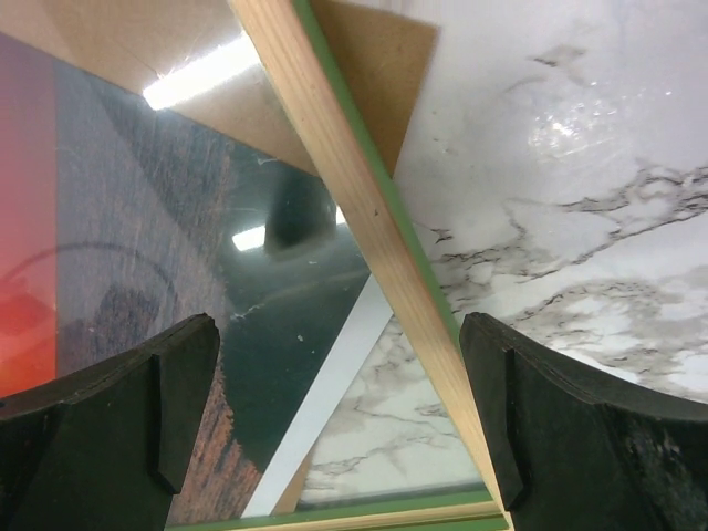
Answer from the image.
Operator: i need the depth for the surface at (522, 202)
[inches]
Robot: 6.0 in
Operator: Between the surface at (579, 89) and the surface at (589, 319), how far is it? [inches]
Robot: 3.5 in
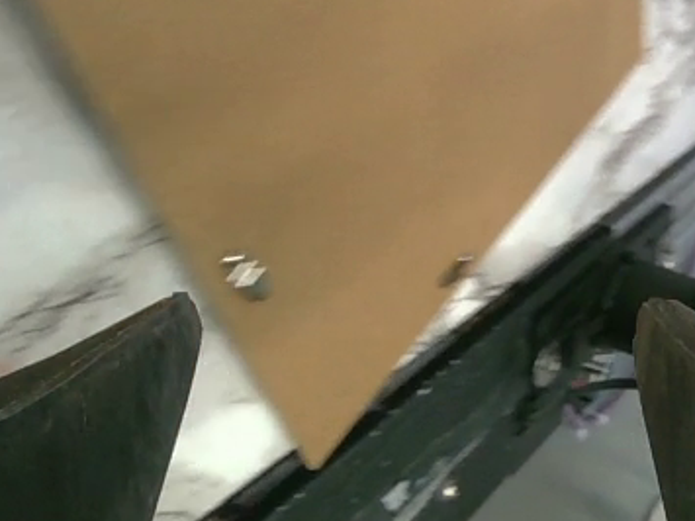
Operator: i need the depth for the surface at (163, 40)
[inches]
Robot: 7.9 in
Operator: Between the surface at (163, 40) and the surface at (118, 12), how far is it? [inches]
Robot: 0.6 in
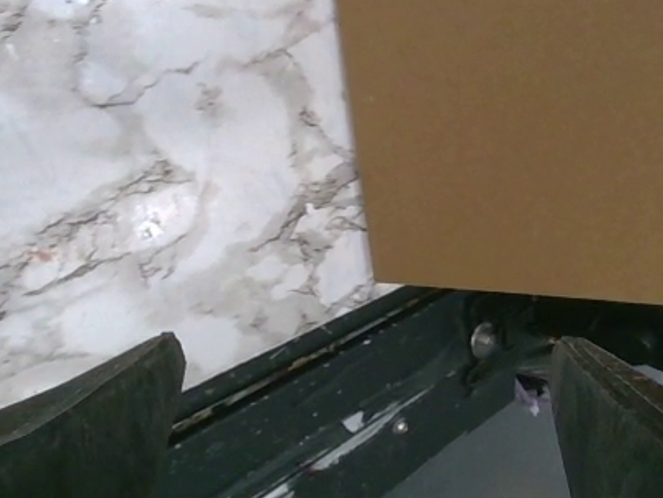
Operator: i need the depth for the surface at (59, 107)
[inches]
Robot: 11.2 in
Operator: Between the surface at (475, 151) and the surface at (595, 4), how far is it? [inches]
Robot: 3.6 in
